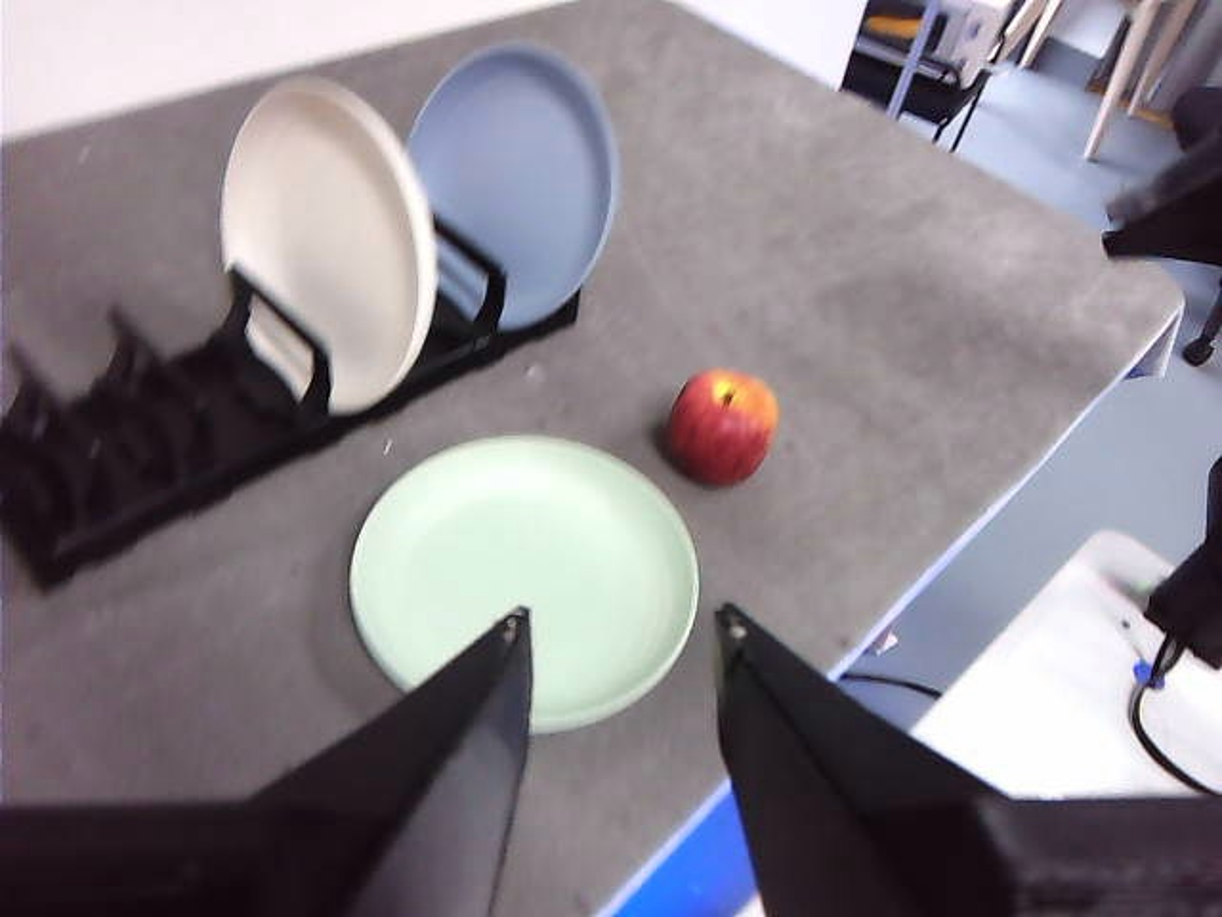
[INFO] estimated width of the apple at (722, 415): 6.8 centimeters
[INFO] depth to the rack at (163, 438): 52.1 centimeters
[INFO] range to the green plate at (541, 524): 54.5 centimeters
